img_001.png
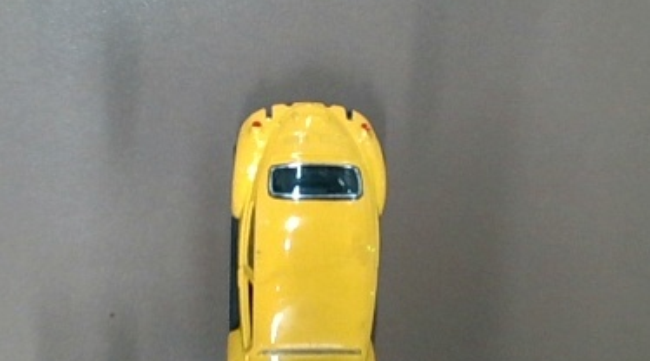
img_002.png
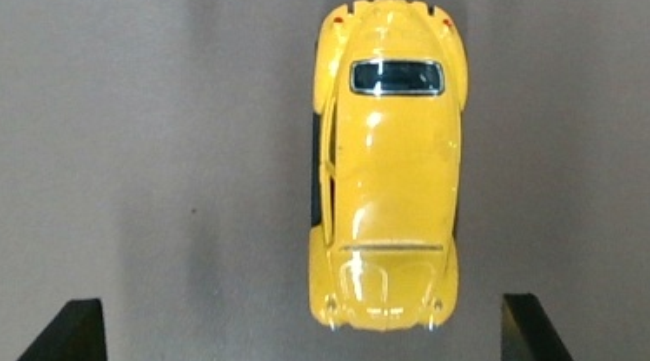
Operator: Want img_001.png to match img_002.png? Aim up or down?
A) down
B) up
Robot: A
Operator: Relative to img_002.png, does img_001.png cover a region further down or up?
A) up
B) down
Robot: A
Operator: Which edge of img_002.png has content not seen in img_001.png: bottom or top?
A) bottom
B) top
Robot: A
